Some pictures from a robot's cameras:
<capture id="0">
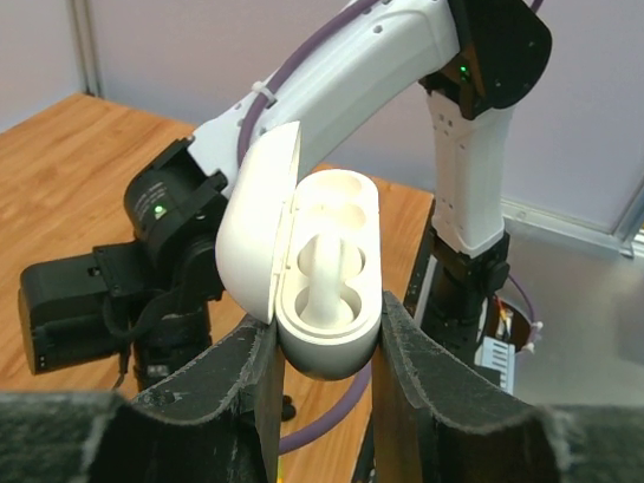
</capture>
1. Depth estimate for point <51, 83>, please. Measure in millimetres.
931mm
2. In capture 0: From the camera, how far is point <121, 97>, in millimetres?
1030mm
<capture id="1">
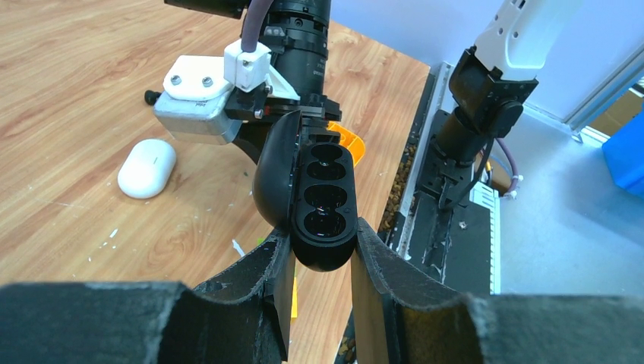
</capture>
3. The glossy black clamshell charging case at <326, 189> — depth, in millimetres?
124mm
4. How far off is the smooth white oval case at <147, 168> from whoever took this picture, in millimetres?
295mm
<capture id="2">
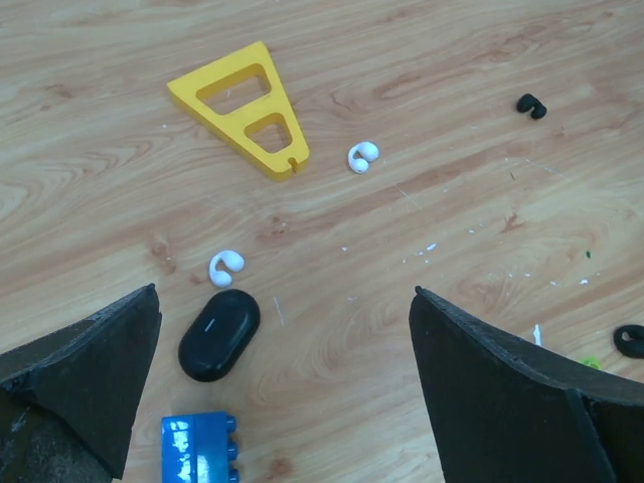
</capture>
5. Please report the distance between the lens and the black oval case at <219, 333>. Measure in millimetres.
283mm
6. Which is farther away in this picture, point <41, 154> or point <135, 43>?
point <135, 43>
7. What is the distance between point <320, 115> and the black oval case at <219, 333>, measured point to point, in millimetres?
212mm
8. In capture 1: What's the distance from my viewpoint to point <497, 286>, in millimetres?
352mm
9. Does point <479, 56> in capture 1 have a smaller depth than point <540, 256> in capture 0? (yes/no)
yes
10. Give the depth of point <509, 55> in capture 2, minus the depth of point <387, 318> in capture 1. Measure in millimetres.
381mm
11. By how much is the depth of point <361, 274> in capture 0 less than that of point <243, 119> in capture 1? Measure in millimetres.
68mm
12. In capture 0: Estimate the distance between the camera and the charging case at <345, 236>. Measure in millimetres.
124mm
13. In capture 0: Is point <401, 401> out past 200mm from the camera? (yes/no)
no
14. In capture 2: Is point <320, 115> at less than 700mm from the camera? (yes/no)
yes
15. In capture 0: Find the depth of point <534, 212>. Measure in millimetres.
859mm
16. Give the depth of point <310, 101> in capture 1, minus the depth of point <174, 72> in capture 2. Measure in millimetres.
-159mm
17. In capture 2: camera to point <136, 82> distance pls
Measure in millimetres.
373mm
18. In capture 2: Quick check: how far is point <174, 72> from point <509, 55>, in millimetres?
325mm
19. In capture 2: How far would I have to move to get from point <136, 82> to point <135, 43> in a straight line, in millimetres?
45mm
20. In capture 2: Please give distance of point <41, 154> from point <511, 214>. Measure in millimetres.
391mm
